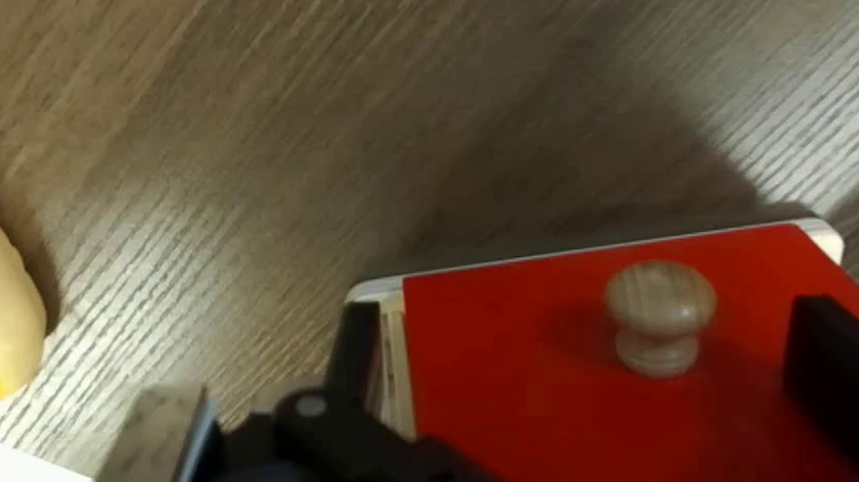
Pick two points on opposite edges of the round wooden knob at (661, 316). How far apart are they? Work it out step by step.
True span ≈ 2.5 cm
Endpoints: (661, 261), (661, 377)
Span in pixels = 377 − 261 = 116 px
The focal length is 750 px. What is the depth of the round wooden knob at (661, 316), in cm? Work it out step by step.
Distance from the camera = focal length × true span / span in pixels = 750 × 2.5 / 116 = 16.2 cm
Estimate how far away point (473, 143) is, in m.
0.201
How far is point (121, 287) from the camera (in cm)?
21.7
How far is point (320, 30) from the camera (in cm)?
18.2
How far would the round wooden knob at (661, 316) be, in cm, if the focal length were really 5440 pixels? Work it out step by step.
Distance from the camera = focal length × true span / span in pixels = 5440 × 2.5 / 116 = 117.2 cm
